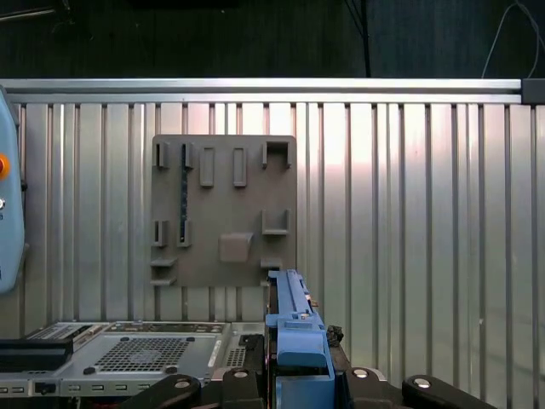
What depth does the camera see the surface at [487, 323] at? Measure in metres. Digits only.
0.492

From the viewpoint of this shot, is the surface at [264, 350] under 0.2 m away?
yes

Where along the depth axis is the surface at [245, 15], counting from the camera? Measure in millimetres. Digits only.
1308

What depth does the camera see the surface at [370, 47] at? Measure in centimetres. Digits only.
132.8

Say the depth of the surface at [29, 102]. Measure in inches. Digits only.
19.3

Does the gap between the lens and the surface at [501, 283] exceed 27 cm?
yes

